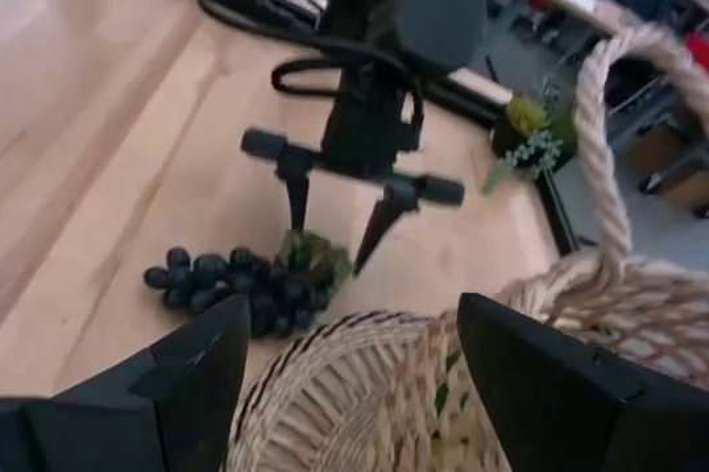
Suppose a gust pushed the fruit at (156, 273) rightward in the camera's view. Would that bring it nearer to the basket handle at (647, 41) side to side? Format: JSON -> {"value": "yes"}
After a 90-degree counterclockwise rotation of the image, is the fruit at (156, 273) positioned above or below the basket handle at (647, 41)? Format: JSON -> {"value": "below"}
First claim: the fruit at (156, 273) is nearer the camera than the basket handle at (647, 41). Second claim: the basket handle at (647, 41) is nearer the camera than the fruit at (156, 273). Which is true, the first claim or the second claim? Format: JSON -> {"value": "the second claim"}
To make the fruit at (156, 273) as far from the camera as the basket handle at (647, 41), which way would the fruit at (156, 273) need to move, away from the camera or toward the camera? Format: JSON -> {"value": "toward the camera"}
